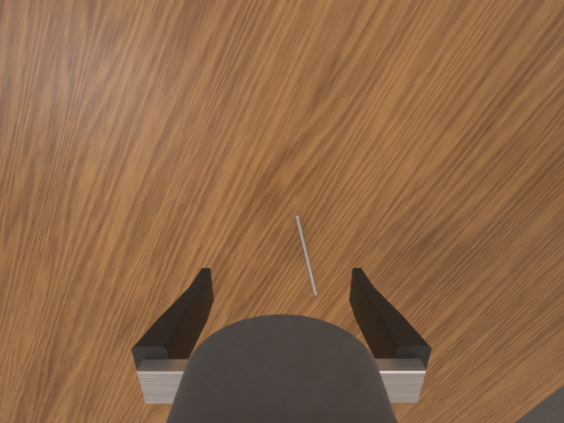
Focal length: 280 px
Need depth of point (13, 357) from the camera. Answer in cm. Answer in JSON. Answer: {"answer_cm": 28.5}
Camera-to-point (352, 248) range? Answer in cm. Answer in JSON. Answer: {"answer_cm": 24.3}
From the camera, how far is point (281, 94)? Answer in cm. Answer in JSON. Answer: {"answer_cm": 19.5}
Give me the direct distance from point (13, 357) to point (289, 181). Answer in cm. Answer in JSON. Answer: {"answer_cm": 33.1}
What's the range from the camera to point (229, 300)? Answer in cm. Answer in JSON. Answer: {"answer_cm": 26.1}
Quick one: depth of point (289, 181)? Answer in cm. Answer in JSON. Answer: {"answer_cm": 21.9}
